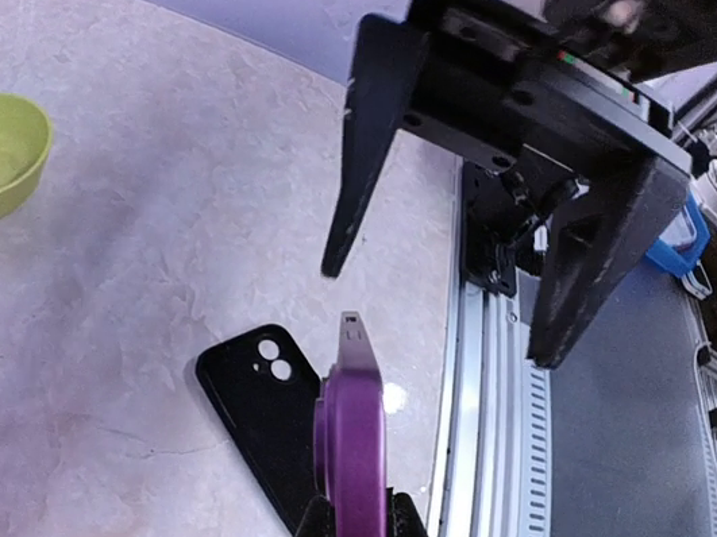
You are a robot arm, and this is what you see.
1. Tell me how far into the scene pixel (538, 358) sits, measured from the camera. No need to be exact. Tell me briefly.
Around 15 cm.
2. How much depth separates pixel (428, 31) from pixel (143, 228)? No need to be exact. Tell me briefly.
Close to 20 cm.
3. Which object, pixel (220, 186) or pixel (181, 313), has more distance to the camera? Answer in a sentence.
Pixel (220, 186) is farther.
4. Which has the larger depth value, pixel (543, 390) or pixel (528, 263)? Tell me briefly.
Looks like pixel (528, 263).
